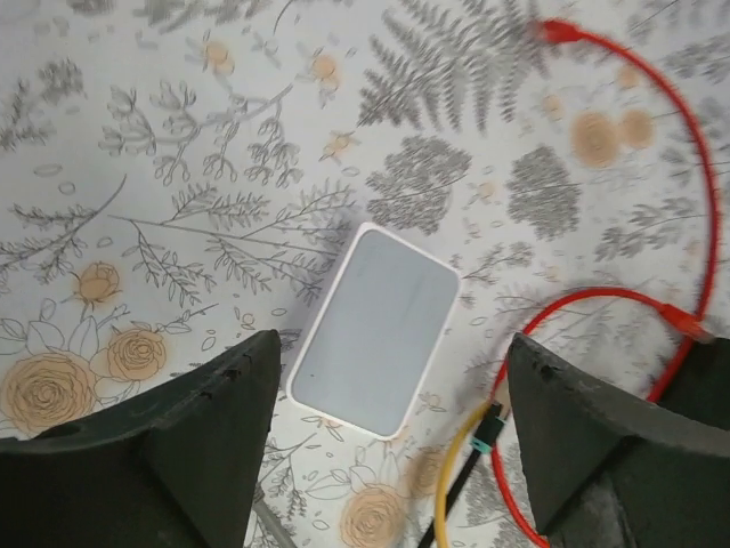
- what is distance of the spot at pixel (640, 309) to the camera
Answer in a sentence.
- The distance from the camera to the spot at pixel (640, 309) is 342 millimeters.
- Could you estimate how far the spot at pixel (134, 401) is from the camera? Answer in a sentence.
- The depth at the spot at pixel (134, 401) is 94 millimeters.
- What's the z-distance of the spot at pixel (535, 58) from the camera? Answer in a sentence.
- The photo places the spot at pixel (535, 58) at a depth of 323 millimeters.
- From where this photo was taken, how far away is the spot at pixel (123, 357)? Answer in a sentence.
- The spot at pixel (123, 357) appears at a camera distance of 251 millimeters.
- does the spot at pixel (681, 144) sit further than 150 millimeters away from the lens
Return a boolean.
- True
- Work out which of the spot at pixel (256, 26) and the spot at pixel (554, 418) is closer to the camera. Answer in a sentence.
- Between the spot at pixel (554, 418) and the spot at pixel (256, 26), the nearer to the camera turns out to be the spot at pixel (554, 418).
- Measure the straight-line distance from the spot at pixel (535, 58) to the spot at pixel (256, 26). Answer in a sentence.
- The segment joining the spot at pixel (535, 58) and the spot at pixel (256, 26) has a length of 182 millimeters.
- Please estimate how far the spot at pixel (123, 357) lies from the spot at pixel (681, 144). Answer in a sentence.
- A straight line from the spot at pixel (123, 357) to the spot at pixel (681, 144) would be 403 millimeters long.
